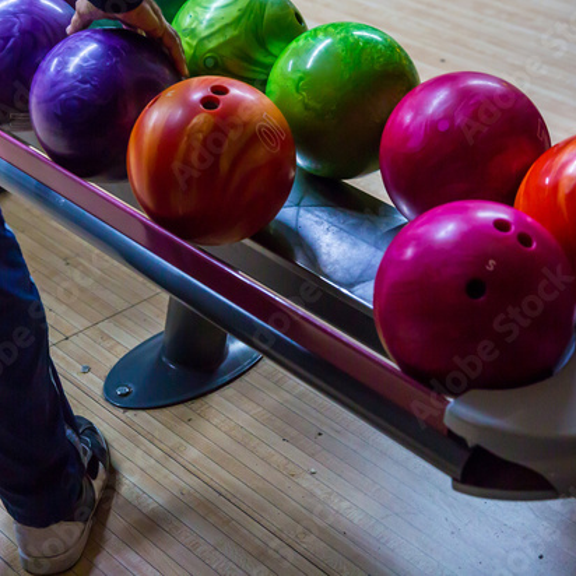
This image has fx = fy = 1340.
The metal pedestal base or the pink bowling ball seen at (474, 298): which one is farther away from the camera? The metal pedestal base.
For the orange bowling ball seen at (211, 160), is its width over 0.5 meters? No.
Is the green marbled bowling ball seen at (340, 95)'s width bigger than 0.11 meters? Yes.
